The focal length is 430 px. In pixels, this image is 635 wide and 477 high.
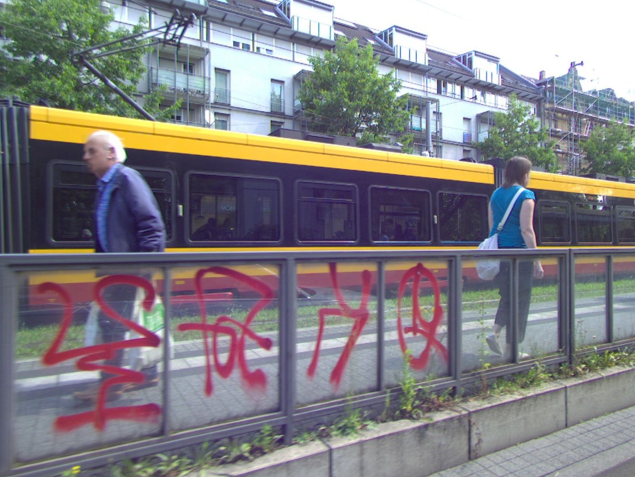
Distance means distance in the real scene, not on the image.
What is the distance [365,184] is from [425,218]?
15.6 feet

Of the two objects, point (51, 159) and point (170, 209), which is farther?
point (51, 159)

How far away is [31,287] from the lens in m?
6.65

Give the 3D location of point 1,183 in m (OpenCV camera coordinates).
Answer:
(-4.69, -0.79, 6.54)

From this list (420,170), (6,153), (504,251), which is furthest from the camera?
(420,170)

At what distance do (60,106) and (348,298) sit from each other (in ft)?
20.2

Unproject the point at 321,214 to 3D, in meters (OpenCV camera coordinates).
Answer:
(0.12, -0.59, 11.25)

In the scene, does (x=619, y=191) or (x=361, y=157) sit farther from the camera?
(x=619, y=191)

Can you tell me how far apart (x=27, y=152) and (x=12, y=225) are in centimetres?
106

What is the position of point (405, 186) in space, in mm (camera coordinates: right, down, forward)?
(2067, -1171, 10106)

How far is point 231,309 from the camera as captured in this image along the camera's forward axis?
7.88 m

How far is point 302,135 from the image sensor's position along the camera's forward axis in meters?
9.26

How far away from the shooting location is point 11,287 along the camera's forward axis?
6.54 meters

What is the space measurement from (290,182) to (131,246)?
238 inches

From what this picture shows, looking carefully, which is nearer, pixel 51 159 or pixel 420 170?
pixel 51 159

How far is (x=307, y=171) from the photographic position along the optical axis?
8.87m

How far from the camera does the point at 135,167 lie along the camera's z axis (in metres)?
2.87

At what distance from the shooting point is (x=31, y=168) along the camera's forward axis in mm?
6686

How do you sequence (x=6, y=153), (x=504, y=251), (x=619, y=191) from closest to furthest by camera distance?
1. (x=504, y=251)
2. (x=6, y=153)
3. (x=619, y=191)

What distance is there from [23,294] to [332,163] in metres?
5.83

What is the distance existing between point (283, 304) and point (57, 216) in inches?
166

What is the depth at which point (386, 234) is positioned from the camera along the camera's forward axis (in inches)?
424

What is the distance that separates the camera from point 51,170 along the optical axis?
6764 mm
